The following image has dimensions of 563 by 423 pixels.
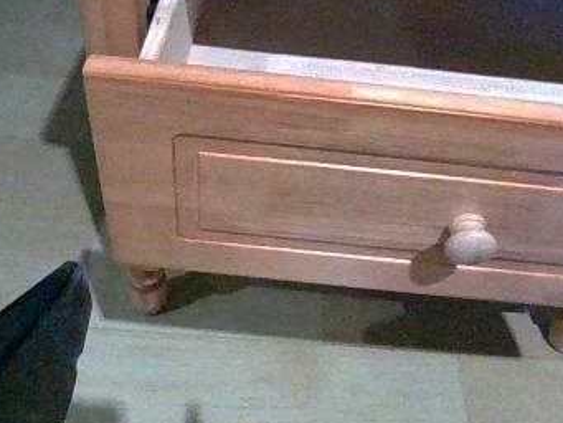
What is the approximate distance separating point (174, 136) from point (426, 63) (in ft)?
0.84

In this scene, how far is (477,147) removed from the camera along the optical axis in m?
0.30

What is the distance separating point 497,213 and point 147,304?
39.6 cm

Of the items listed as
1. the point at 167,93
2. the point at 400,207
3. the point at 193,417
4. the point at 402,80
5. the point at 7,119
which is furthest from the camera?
the point at 7,119

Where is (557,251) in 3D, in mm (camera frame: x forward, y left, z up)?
(359, -150, -22)

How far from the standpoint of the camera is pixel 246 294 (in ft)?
2.24

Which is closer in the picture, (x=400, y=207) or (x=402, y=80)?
(x=400, y=207)

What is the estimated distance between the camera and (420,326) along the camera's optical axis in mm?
673

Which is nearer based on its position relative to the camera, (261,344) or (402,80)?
(402,80)

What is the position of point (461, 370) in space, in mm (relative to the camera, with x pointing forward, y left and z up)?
(645, -173, -152)

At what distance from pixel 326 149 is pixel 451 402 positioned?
39.7 centimetres

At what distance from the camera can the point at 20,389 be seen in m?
0.08

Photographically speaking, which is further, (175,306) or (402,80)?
(175,306)

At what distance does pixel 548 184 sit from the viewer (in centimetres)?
32.0

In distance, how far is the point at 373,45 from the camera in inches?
19.94

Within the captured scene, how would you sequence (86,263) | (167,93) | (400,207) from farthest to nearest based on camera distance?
(86,263) > (400,207) > (167,93)

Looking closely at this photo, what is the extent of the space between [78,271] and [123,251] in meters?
0.29

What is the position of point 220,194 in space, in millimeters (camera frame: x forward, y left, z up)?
(341, 31, 9)

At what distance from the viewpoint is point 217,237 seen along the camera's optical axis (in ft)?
1.22

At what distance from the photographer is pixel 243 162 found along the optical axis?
0.32 meters

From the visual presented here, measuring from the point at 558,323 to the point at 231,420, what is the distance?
0.33 m

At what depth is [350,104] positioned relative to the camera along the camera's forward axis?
28.9 cm

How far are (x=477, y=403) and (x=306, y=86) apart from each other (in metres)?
0.44
